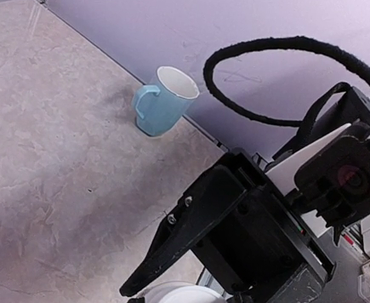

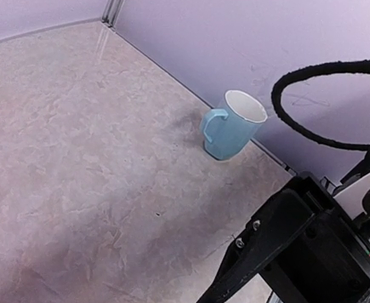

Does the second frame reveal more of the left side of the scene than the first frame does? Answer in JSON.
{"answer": "yes"}
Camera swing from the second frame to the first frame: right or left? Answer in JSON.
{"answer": "right"}
